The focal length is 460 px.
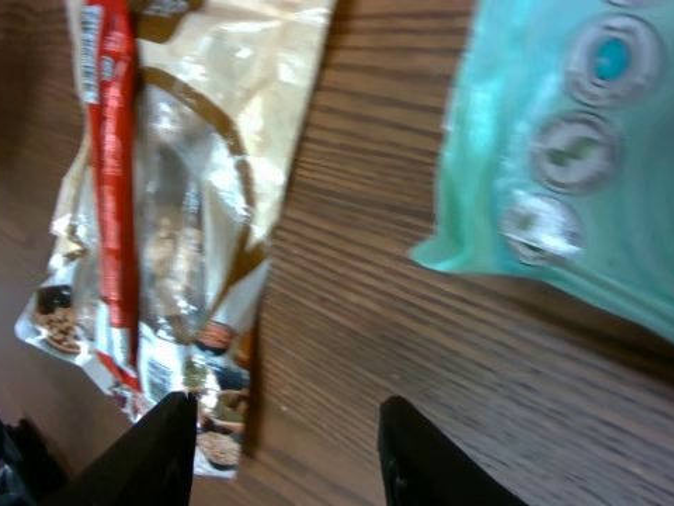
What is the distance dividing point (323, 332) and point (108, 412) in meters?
0.205

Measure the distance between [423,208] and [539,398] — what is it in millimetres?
55

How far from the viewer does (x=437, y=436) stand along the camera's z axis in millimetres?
75

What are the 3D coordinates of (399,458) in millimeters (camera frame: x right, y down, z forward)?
(10, 35, 79)

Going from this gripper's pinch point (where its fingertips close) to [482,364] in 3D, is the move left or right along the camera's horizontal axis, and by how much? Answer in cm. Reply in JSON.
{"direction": "right", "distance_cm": 4.8}

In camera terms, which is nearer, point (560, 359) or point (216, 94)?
point (560, 359)

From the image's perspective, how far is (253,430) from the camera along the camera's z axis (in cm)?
19.0

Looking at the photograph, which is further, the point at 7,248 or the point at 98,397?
the point at 7,248

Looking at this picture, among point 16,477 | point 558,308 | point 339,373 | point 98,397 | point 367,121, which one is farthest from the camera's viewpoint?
point 16,477

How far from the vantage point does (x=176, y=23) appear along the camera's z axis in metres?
0.134

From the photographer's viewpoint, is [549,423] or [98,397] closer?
[549,423]

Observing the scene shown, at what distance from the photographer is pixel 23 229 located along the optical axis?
324 mm

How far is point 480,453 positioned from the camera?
0.423 ft

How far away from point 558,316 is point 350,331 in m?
0.061

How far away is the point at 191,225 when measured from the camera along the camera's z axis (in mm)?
156

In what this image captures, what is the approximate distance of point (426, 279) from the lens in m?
0.130

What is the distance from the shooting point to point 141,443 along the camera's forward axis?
0.067 metres

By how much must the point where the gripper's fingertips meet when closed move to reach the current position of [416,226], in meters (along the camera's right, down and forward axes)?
(0.031, -0.042, 0.034)

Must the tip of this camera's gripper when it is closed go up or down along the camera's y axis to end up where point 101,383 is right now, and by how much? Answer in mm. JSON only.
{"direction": "down", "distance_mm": 27}

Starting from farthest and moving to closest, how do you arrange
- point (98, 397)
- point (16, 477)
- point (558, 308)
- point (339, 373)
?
1. point (16, 477)
2. point (98, 397)
3. point (339, 373)
4. point (558, 308)

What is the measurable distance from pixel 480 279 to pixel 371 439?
68 millimetres

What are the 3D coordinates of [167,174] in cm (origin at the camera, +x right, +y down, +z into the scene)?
(-5.9, -2.7, 15.3)

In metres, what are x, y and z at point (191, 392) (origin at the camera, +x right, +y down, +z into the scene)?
(-0.056, 0.053, 0.170)

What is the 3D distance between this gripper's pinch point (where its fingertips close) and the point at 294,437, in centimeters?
8.8

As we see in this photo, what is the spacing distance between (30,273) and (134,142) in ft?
0.819

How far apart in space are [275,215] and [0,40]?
0.282 metres

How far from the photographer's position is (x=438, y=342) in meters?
0.131
